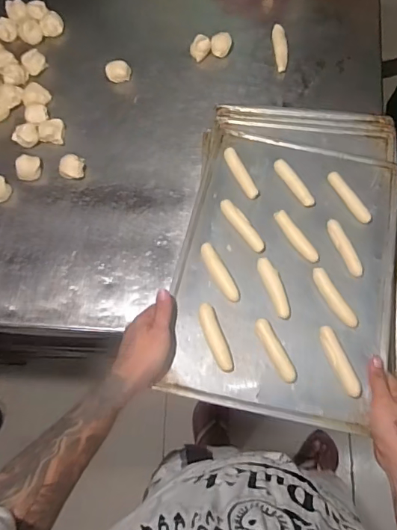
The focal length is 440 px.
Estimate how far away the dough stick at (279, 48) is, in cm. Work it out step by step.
Edge pixels: (277, 23), (283, 73)
True size: about 9.9 cm
Apparent size = sqrt((283 - 277)^2 + (73 - 23)^2) = 50 px
Distance from the camera = focal length * true size / apparent size = 440 * 9.9 / 50 = 87.1 cm
